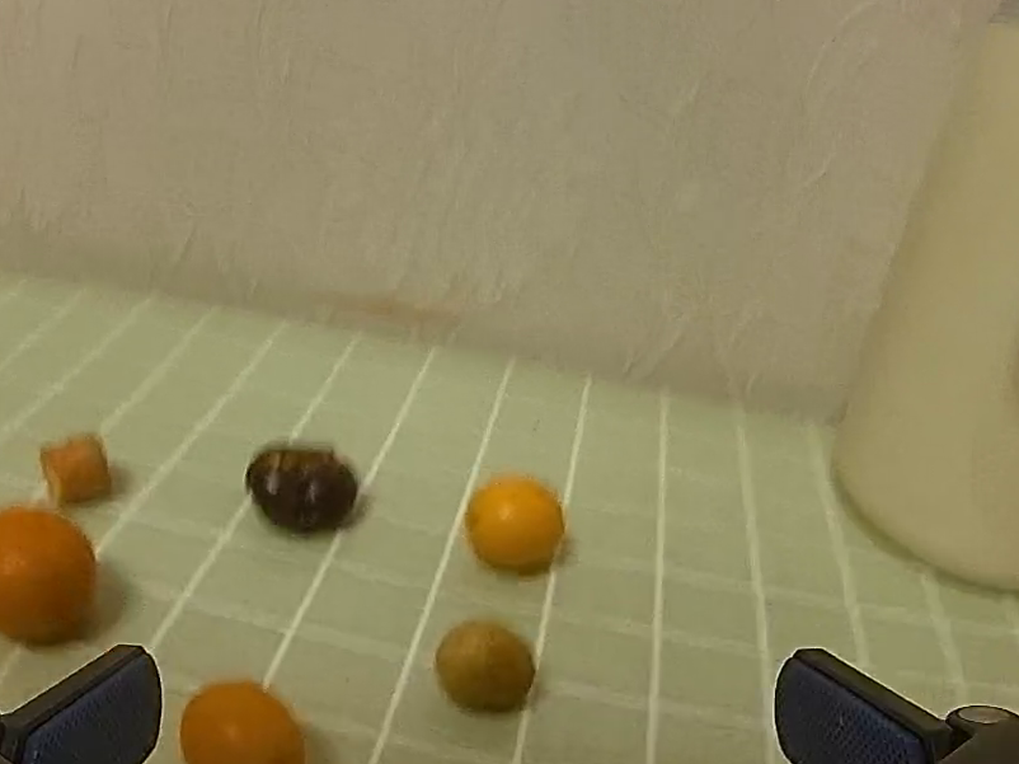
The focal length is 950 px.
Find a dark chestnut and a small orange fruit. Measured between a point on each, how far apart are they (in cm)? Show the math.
Dark chestnut: at (304, 487), depth ~ 32.5 cm
Small orange fruit: at (516, 526), depth ~ 31.6 cm
Offset across the image ~ 7.4 cm
Depth offset = 32.5 - 31.6 = 0.9 cm
Total distance = sqrt(offset across the image**2 + depth offset**2) = sqrt(7.4**2 + 0.9**2) = 7.5 cm
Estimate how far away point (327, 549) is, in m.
0.33
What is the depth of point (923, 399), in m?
0.34
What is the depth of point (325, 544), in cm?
33.0
